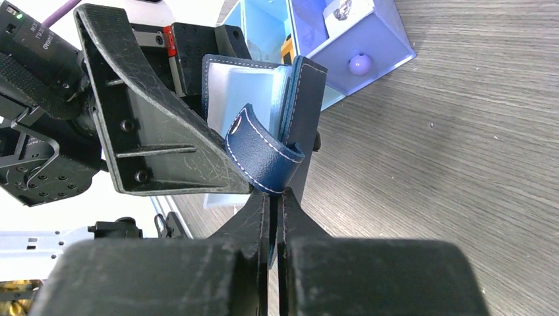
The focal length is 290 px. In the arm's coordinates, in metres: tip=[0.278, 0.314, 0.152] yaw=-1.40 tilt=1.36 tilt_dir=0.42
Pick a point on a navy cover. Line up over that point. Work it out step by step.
Navy cover: at (310, 105)
Going straight down, the gripper lands at: (275, 191)
Gap right in the image ≈ 0.033 m
Gap up in the image ≈ 0.033 m
Image right, in the arm's axes = (cos(yaw), sin(yaw)) = (cos(-1.40), sin(-1.40)) = (0.170, -0.985)
Image up, in the arm's axes = (-sin(yaw), cos(yaw)) = (0.985, 0.170)
Move = gap right × image right + gap up × image up = 0.033 × (0.170, -0.985) + 0.033 × (0.985, 0.170) = (0.038, -0.027) m
New position = tip + move = (0.278, 0.314) + (0.038, -0.027) = (0.316, 0.287) m
Length of the move = √(0.038² + (-0.027)²) = 0.047 m
Lined up before moving (within 0.02 m)? 0.047 ≥ 0.02, so no
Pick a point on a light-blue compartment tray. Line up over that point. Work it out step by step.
Light-blue compartment tray: at (376, 46)
Going straight down, the gripper lands at: (275, 191)
Gap right in the image ≈ 0.024 m
Gap up in the image ≈ 0.132 m
Image right, in the arm's axes = (cos(yaw), sin(yaw)) = (cos(-1.40), sin(-1.40)) = (0.170, -0.985)
Image up, in the arm's axes = (-sin(yaw), cos(yaw)) = (0.985, 0.170)
Move = gap right × image right + gap up × image up = 0.024 × (0.170, -0.985) + 0.132 × (0.985, 0.170) = (0.134, -0.001) m
New position = tip + move = (0.278, 0.314) + (0.134, -0.001) = (0.412, 0.313) m
Length of the move = √(0.134² + (-0.001)²) = 0.134 m
Lined up before moving (within 0.02 m)? 0.134 ≥ 0.02, so no
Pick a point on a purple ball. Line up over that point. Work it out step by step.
Purple ball: at (359, 64)
Going straight down, the gripper lands at: (275, 191)
Gap right in the image ≈ 0.007 m
Gap up in the image ≈ 0.124 m
Image right, in the arm's axes = (cos(yaw), sin(yaw)) = (cos(-1.40), sin(-1.40)) = (0.170, -0.985)
Image up, in the arm's axes = (-sin(yaw), cos(yaw)) = (0.985, 0.170)
Move = gap right × image right + gap up × image up = 0.007 × (0.170, -0.985) + 0.124 × (0.985, 0.170) = (0.123, 0.014) m
New position = tip + move = (0.278, 0.314) + (0.123, 0.014) = (0.401, 0.328) m
Length of the move = √(0.123² + 0.014²) = 0.124 m
Lined up before moving (within 0.02 m)? 0.124 ≥ 0.02, so no
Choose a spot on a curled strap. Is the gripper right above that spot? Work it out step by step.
Curled strap: at (260, 155)
Going straight down, the gripper lands at: (275, 191)
Gap right in the image ≈ 0.024 m, ignoring height (the point only appears left of the landing spot because of the viewpoint)
Gap up in the image ≈ 0.005 m
Image right, in the arm's axes = (cos(yaw), sin(yaw)) = (cos(-1.40), sin(-1.40)) = (0.170, -0.985)
Image up, in the arm's axes = (-sin(yaw), cos(yaw)) = (0.985, 0.170)
Move = gap right × image right + gap up × image up = 0.024 × (0.170, -0.985) + 0.005 × (0.985, 0.170) = (0.009, -0.023) m
New position = tip + move = (0.278, 0.314) + (0.009, -0.023) = (0.287, 0.291) m
Length of the move = √(0.009² + (-0.023)²) = 0.025 m
Lined up (within 0.02 m)? 0.025 ≥ 0.02, so no
